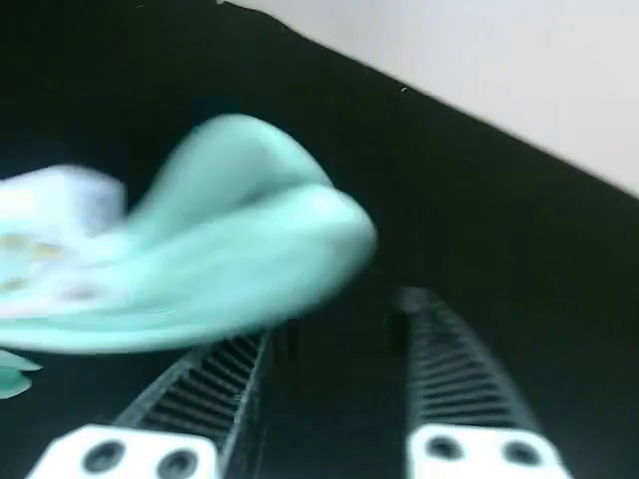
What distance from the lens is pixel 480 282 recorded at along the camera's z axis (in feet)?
1.07

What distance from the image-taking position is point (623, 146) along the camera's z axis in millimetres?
354

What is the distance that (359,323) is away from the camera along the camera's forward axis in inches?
12.27

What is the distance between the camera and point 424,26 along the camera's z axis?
1.160ft

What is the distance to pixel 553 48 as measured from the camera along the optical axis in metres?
0.32

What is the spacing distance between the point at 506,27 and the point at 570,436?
27.6 cm

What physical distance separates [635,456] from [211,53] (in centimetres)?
44.6

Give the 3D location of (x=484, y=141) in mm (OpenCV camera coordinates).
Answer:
(139, -77, 377)

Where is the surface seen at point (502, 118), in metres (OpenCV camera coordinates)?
(0.154, -0.096, 0.378)

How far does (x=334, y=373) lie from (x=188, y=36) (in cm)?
33.3

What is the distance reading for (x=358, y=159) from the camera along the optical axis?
1.216 feet

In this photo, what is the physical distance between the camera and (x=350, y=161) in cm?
37.0

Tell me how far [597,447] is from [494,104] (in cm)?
25.8

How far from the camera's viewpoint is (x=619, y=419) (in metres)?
0.29

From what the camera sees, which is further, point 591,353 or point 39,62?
point 39,62

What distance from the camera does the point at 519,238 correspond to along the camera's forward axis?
1.117 ft

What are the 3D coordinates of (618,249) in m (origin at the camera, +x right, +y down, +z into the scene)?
(0.224, 0.012, 0.338)

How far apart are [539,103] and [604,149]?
6.5cm

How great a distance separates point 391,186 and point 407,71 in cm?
10.8

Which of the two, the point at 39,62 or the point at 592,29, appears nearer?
the point at 592,29
